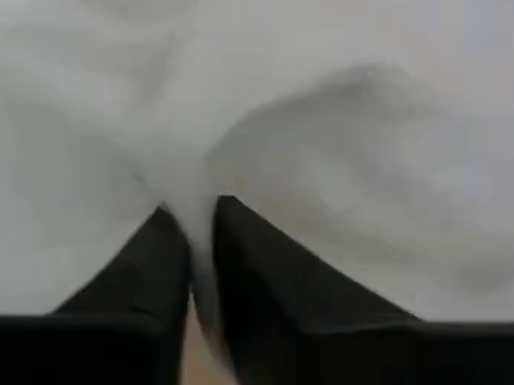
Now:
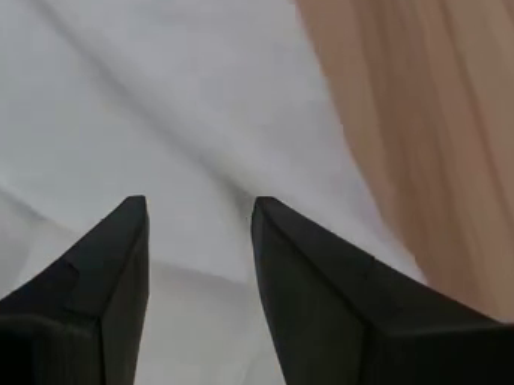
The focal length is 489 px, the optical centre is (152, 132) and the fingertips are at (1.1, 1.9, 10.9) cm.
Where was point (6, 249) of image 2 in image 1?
[56, 154]
